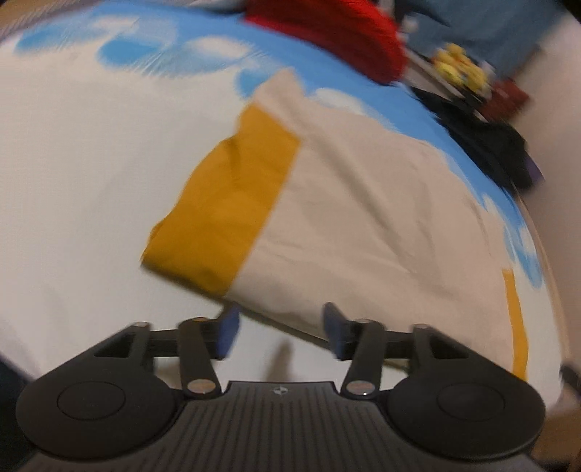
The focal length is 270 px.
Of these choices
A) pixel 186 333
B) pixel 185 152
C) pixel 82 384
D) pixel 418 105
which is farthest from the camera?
pixel 418 105

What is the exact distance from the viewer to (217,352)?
9.6 centimetres

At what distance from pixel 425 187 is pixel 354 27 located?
70.9 cm

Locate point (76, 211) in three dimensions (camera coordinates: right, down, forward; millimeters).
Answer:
(-190, -29, 193)

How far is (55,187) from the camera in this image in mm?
191

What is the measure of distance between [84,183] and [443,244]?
15.00 inches

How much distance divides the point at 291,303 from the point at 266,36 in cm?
80.2

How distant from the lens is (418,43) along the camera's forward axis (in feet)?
4.687

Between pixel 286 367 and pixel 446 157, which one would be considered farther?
pixel 446 157

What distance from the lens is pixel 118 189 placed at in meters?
0.223

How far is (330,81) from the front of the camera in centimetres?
60.5

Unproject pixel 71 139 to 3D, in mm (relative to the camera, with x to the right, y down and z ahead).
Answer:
(-245, -119, 223)

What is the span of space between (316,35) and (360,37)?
0.474ft

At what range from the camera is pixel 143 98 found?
301mm

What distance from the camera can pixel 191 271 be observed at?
19.7cm

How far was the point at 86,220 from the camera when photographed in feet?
0.638

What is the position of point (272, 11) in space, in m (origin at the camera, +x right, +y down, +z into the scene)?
(-0.036, -0.748, 0.631)

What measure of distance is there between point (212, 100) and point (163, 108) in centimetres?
8.0

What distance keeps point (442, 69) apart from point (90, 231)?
1.691 m

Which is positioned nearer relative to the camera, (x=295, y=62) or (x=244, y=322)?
(x=244, y=322)

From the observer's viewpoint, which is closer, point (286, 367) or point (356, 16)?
point (286, 367)

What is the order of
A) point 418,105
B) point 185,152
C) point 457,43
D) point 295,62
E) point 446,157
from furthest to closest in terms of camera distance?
point 457,43 → point 418,105 → point 446,157 → point 295,62 → point 185,152

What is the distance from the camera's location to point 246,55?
49.8 cm
